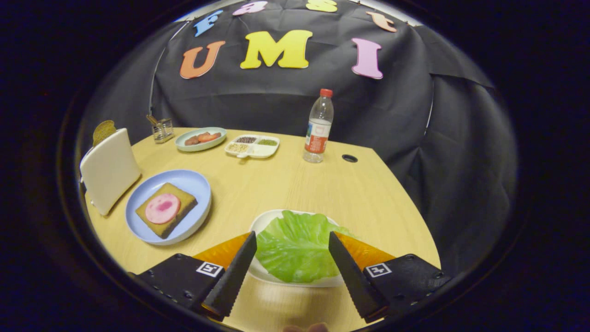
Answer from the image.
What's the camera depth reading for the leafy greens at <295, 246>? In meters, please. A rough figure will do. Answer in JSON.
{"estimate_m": 0.17}

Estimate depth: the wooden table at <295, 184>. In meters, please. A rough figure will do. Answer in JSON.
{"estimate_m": 0.33}

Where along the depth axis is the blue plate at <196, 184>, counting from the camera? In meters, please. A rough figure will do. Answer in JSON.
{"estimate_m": 0.25}

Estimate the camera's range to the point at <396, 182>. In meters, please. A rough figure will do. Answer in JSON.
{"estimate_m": 0.38}

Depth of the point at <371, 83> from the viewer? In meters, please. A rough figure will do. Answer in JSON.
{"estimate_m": 0.54}

